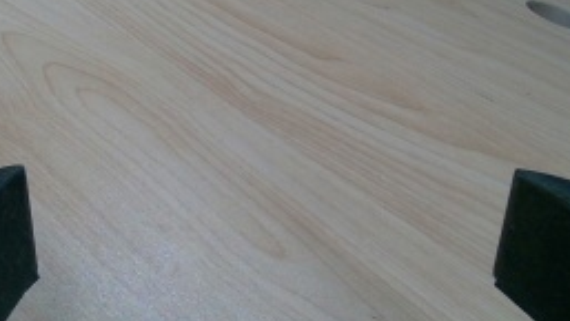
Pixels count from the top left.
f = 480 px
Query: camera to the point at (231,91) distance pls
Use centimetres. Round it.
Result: 21 centimetres
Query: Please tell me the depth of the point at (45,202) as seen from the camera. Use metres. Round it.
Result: 0.14 metres
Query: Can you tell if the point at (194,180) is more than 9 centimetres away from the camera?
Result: yes
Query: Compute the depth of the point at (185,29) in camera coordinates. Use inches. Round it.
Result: 9 inches
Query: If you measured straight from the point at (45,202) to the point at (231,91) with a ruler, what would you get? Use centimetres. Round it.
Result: 10 centimetres
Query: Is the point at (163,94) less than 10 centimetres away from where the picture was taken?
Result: no
